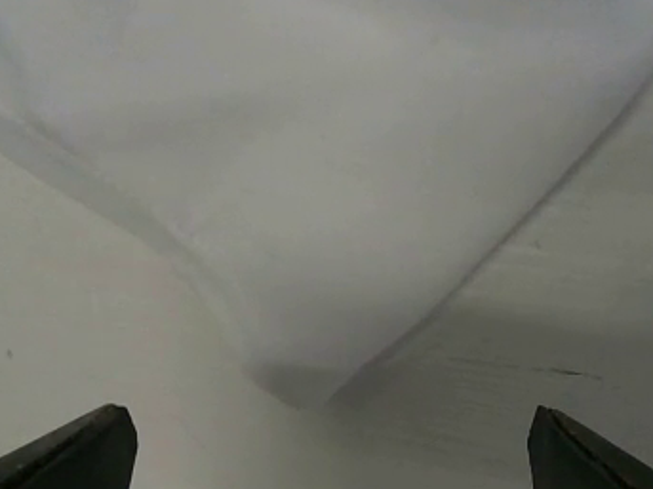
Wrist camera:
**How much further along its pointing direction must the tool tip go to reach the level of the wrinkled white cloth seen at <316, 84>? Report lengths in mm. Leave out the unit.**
75

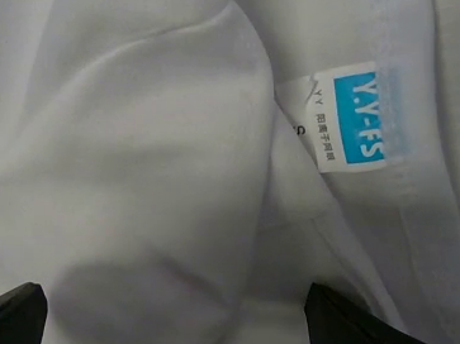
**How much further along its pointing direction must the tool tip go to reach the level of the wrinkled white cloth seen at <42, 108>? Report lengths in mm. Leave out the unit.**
48

